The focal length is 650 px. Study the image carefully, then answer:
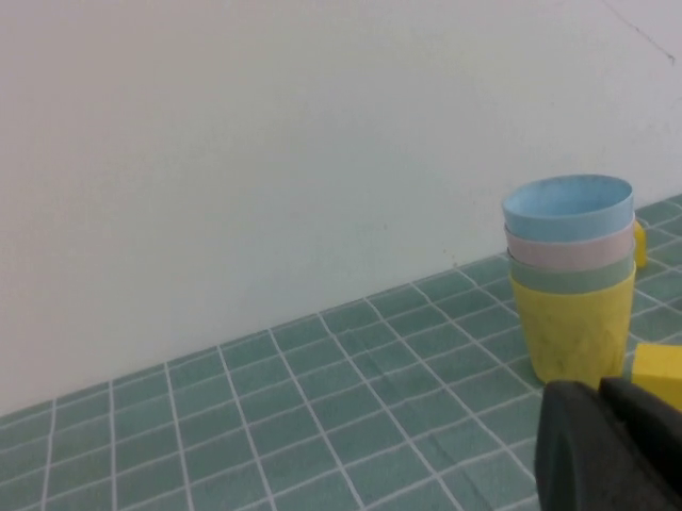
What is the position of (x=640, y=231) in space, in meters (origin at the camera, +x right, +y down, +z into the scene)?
(0.271, -0.029, 0.596)

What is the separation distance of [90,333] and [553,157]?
482 millimetres

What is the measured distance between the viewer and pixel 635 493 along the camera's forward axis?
7.8 cm

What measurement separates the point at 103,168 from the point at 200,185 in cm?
7.9

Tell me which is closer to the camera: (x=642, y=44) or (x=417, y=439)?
(x=417, y=439)

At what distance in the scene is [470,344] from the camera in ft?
1.776

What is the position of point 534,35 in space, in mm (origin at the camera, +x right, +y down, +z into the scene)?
(180, -214, 615)

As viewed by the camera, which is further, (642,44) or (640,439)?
(642,44)

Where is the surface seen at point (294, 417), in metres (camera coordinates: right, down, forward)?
(-0.037, 0.118, 0.494)

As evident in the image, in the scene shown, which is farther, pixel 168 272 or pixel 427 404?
pixel 168 272

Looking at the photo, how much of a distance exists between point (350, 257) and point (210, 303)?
14.2 centimetres

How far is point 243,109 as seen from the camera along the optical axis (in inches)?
21.76

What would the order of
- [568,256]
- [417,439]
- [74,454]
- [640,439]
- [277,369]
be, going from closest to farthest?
1. [640,439]
2. [568,256]
3. [417,439]
4. [74,454]
5. [277,369]

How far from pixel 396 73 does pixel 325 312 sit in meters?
0.238

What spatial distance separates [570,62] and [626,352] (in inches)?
11.92

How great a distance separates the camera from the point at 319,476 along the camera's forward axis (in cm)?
42.9

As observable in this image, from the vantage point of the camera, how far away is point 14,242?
0.533 m

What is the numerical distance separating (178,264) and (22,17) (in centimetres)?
22.7

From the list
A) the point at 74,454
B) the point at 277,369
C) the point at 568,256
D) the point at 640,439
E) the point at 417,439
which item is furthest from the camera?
the point at 277,369

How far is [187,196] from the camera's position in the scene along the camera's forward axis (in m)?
0.564

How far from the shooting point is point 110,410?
21.85 inches

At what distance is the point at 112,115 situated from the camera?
1.712 ft

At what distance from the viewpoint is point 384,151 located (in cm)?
60.8
